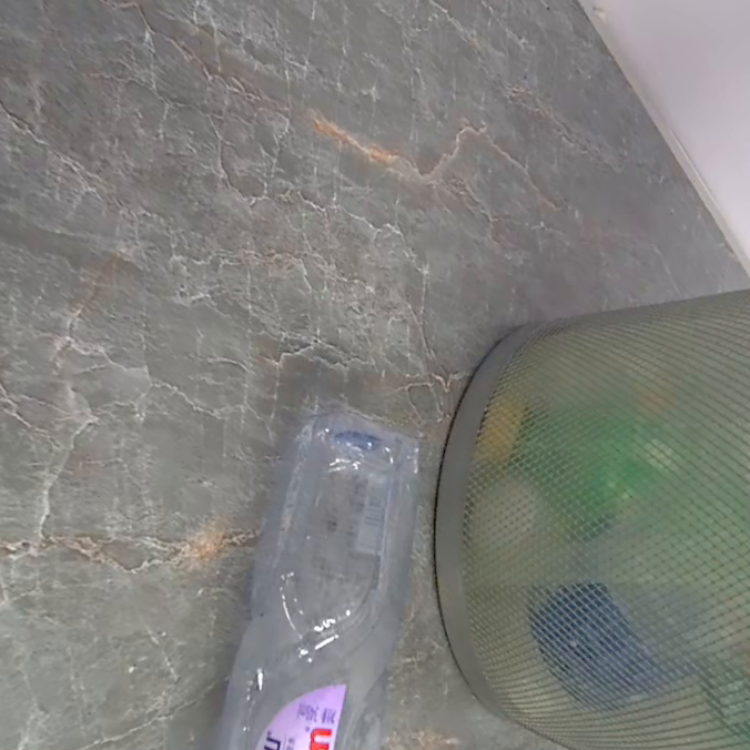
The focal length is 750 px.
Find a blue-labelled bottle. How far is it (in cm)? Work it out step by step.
Position in the image: (299, 739)
Edges: (229, 692), (382, 722)
Size in pixels = √((382 − 229)² + (722 − 692)²) = 156 px
Actual size ≈ 5.5 cm
Depth = focal length × actual size / size in pixels = 750 × 5.5 / 156 = 26.4 cm
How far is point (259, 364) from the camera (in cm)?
29.3
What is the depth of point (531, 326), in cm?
40.9
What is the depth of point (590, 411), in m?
0.33
